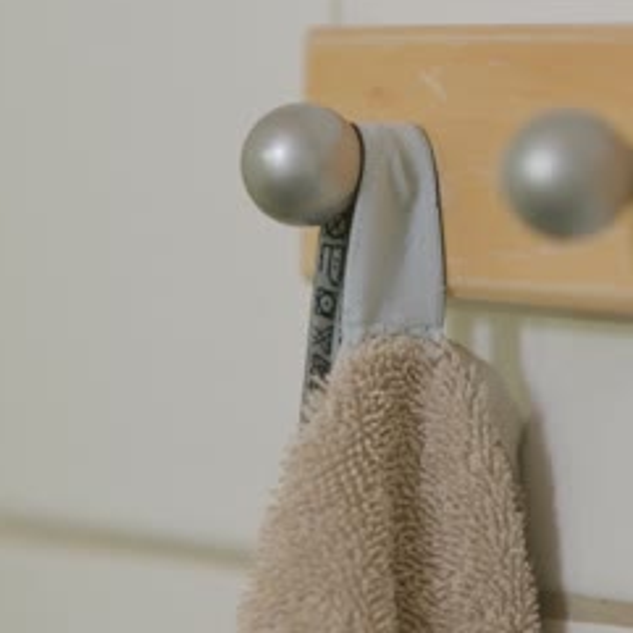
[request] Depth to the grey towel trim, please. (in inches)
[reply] 32.0
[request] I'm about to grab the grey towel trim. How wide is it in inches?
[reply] 0.9
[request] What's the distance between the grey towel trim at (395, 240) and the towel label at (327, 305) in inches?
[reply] 1.0
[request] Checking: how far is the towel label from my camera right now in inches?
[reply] 32.2
